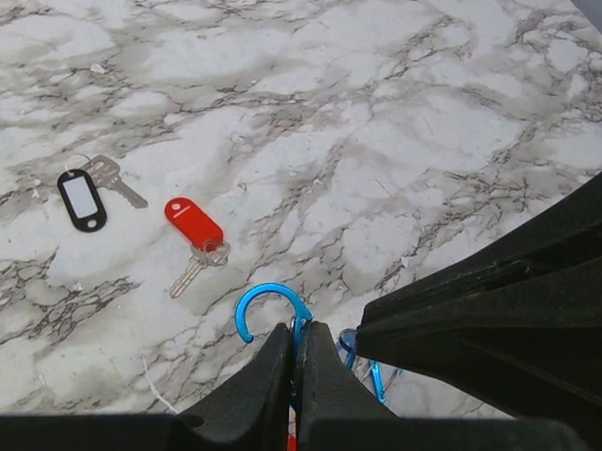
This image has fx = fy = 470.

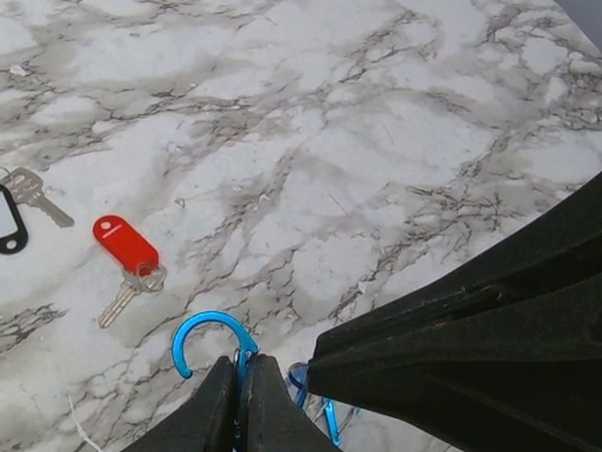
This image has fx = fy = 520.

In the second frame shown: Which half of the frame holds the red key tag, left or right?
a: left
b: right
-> a: left
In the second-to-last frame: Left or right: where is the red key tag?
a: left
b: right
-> a: left
